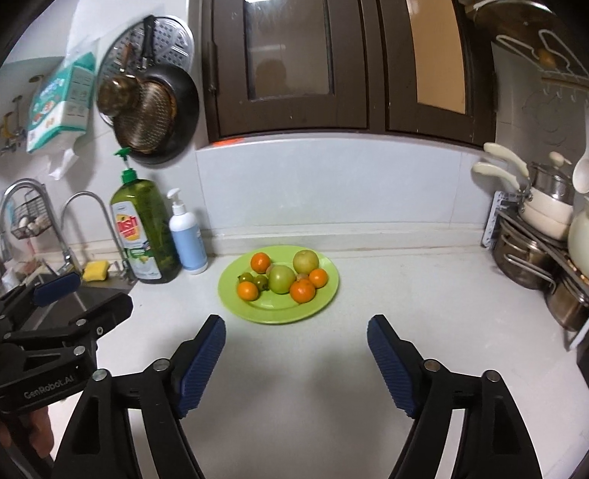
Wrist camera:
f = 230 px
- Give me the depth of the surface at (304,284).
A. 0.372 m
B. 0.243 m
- A
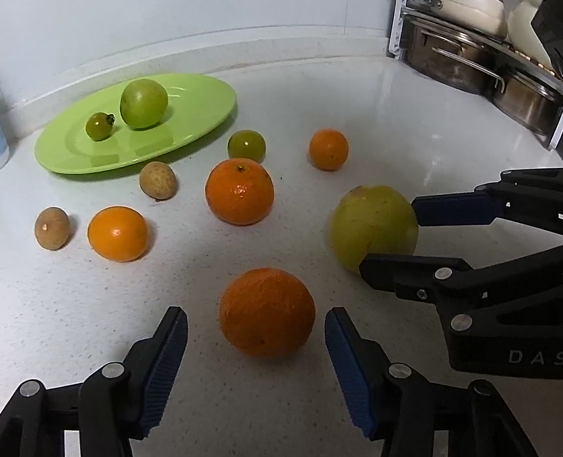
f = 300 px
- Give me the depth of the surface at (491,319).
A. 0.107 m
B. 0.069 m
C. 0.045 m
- B
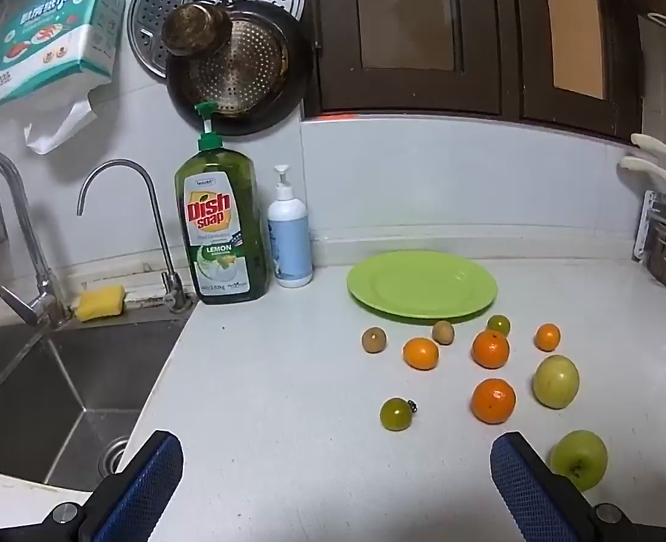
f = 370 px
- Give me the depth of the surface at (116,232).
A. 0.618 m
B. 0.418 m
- A
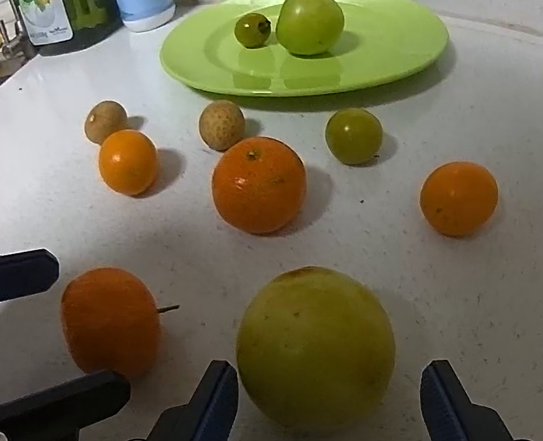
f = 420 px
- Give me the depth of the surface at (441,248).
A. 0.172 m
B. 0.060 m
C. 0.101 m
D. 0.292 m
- A
